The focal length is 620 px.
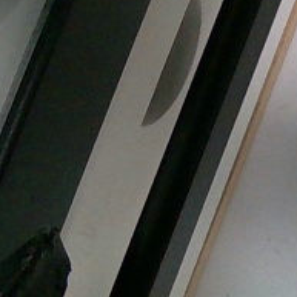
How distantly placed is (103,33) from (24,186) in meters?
0.03

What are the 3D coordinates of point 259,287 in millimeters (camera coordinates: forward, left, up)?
(270, -49, -61)

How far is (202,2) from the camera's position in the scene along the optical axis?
16.9cm

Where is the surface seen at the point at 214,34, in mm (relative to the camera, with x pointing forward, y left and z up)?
(119, -13, 22)

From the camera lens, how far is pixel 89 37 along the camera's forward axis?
0.12m

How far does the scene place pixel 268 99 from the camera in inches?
10.87

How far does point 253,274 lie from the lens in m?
0.27

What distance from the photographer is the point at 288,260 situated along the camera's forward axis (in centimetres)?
26.7

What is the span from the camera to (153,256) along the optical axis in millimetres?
116

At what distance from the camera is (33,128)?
0.11m

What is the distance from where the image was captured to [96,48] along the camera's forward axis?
0.12 meters

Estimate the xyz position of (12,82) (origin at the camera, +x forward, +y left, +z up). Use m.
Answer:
(0.111, 0.023, 0.012)

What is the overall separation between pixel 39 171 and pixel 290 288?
17.7cm

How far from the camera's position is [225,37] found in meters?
0.12
